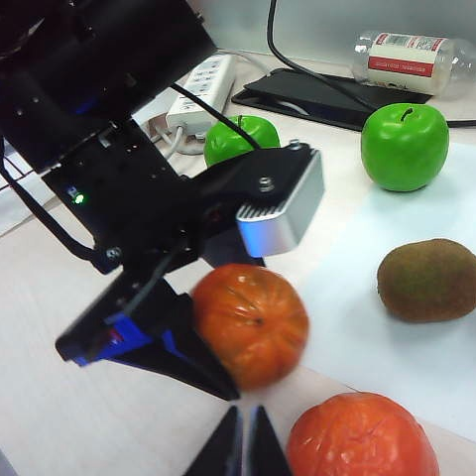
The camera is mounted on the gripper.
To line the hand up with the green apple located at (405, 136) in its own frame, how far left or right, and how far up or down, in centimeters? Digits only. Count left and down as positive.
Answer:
(-10.3, 4.8)
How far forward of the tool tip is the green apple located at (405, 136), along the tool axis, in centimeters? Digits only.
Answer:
31.7
